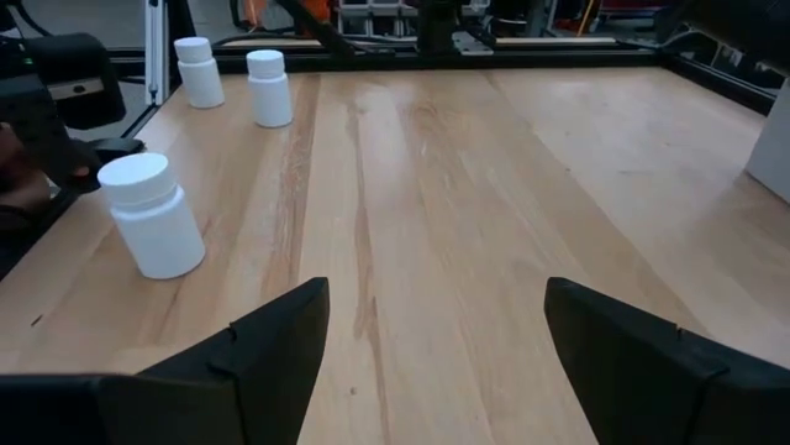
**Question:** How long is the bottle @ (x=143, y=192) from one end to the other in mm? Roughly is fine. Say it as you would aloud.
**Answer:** Seventy-eight millimetres

